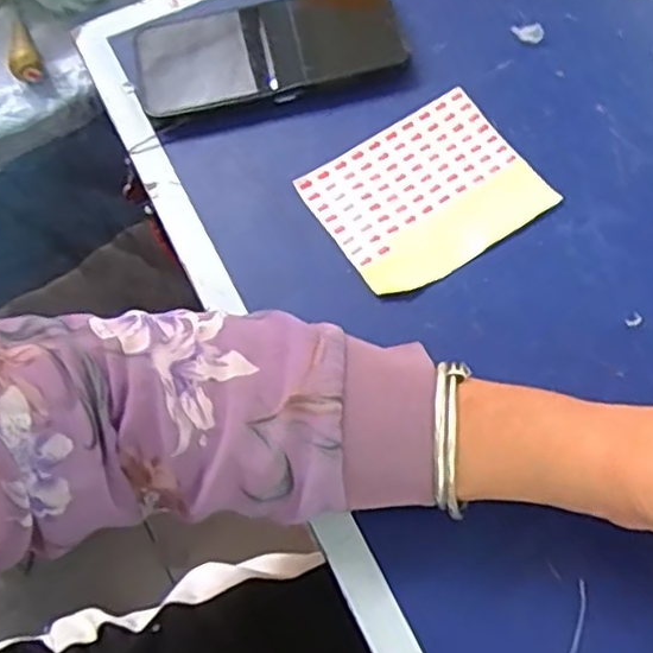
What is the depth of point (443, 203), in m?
0.428
